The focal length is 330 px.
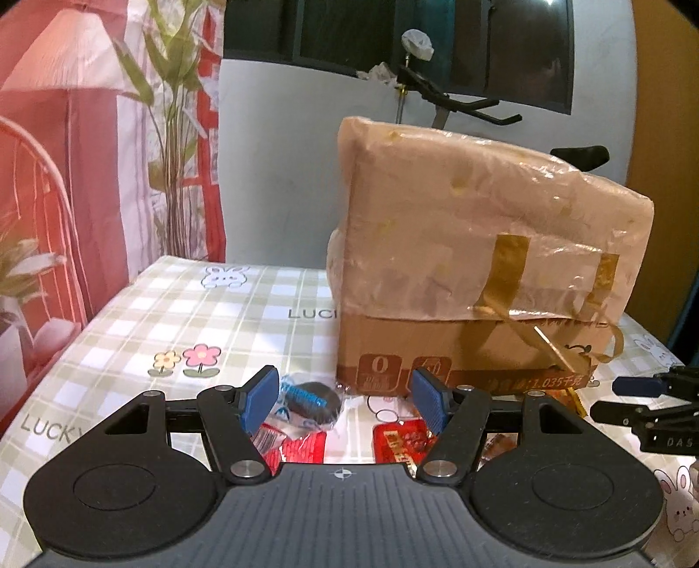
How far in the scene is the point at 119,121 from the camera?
362 mm

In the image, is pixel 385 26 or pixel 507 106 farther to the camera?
pixel 385 26

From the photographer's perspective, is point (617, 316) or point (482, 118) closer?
point (617, 316)

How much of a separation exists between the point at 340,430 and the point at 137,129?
1.771 ft

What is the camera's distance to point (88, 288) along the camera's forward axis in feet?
1.208

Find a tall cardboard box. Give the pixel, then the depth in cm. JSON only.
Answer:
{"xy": [472, 262], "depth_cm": 21.7}

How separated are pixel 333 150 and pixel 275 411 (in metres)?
1.342

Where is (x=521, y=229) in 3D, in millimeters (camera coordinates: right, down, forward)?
(124, -46, 203)

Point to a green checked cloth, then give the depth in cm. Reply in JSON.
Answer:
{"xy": [197, 306], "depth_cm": 39.7}

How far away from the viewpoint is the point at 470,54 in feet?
4.298

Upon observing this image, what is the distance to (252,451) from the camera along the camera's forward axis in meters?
0.065

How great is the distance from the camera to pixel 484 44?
120.7 centimetres

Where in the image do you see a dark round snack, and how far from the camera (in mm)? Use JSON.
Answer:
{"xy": [313, 400], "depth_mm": 232}

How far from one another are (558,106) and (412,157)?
1450 mm

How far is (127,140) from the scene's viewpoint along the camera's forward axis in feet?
1.296

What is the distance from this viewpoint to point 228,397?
9.6 cm

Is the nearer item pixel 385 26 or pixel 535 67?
pixel 535 67

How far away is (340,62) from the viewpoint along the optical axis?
1328 millimetres

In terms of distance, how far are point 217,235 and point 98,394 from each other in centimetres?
60.2

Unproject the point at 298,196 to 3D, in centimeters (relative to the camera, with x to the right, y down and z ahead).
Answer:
(-19.4, -41.4, 132.5)
